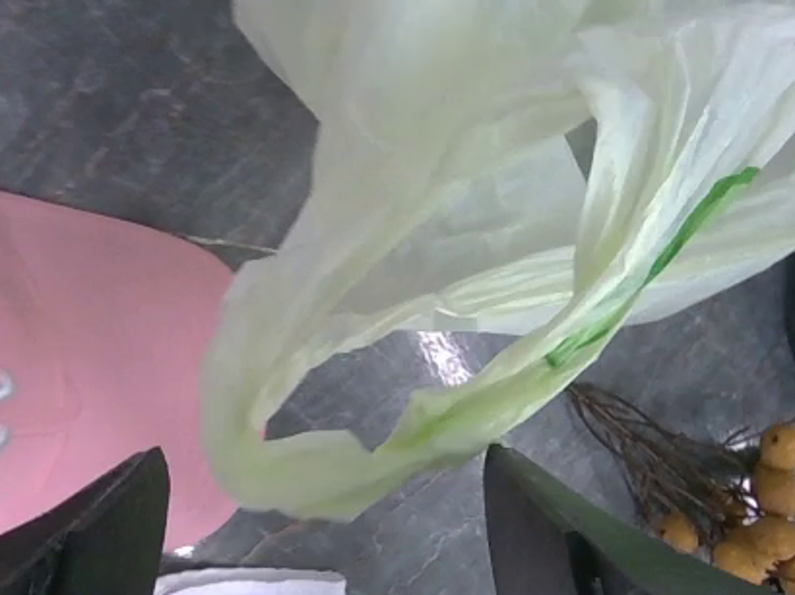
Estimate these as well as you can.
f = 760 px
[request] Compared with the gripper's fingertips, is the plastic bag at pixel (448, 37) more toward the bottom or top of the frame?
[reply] top
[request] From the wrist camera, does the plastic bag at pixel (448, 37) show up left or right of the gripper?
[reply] right
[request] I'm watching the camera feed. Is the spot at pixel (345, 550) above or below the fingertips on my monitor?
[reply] below
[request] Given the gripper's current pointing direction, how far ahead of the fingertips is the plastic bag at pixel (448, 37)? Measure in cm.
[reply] 12.2 cm
